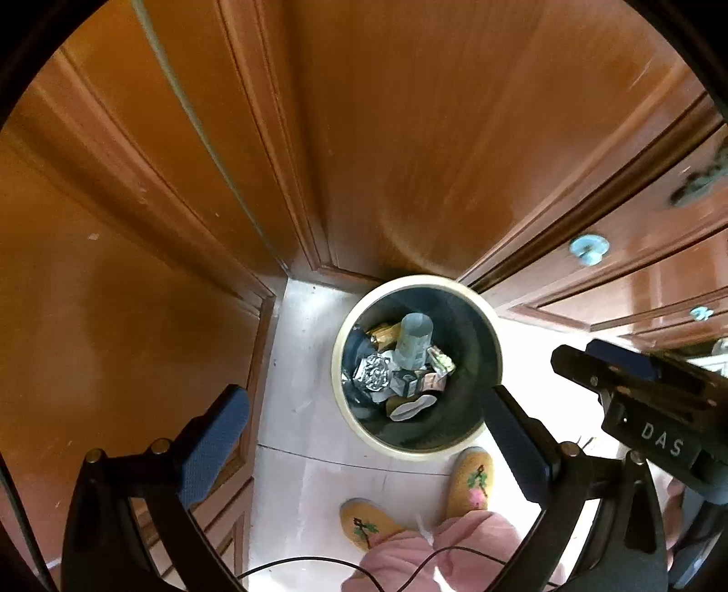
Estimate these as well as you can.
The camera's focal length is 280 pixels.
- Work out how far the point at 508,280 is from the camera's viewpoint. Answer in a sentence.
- The camera sees the point at 508,280 at a depth of 12.0 inches.
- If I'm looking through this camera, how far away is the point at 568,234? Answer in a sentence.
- Looking through the camera, the point at 568,234 is about 7.2 inches away.
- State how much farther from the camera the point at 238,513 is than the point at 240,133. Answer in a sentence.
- Taking the point at 240,133 as the reference, the point at 238,513 is farther away by 8.3 inches.
